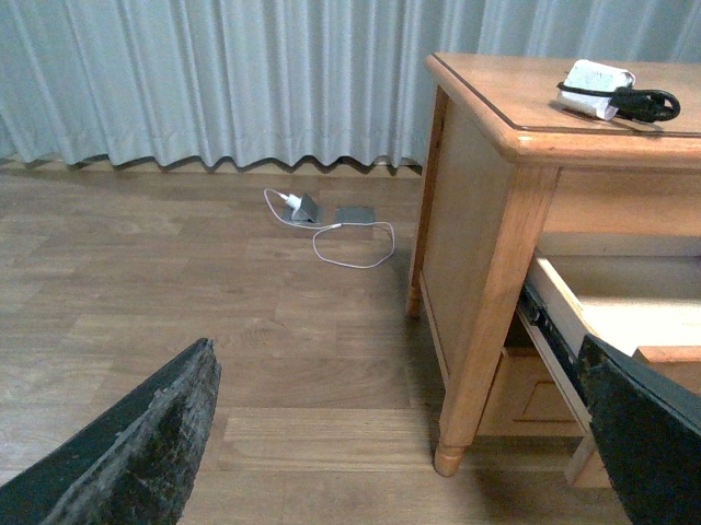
Q: What depth does the camera see the cabinet located at <493, 104> at?
A: 15.3 in
Q: What depth does the camera see the charger located at <594, 83> at?
A: 13.9 in
Q: What depth does the camera see the floor located at <220, 275> at?
A: 42.5 in
Q: What depth does the camera see the surface at <325, 446> at?
A: 27.0 in
Q: What depth does the camera see the surface at <165, 65> at?
A: 56.3 in
Q: What depth does the camera see the surface at <107, 185> at?
A: 59.4 in
Q: Is the surface at <359, 284> farther from the camera than the surface at <253, 228>, or is it the other way around?
A: The surface at <253, 228>
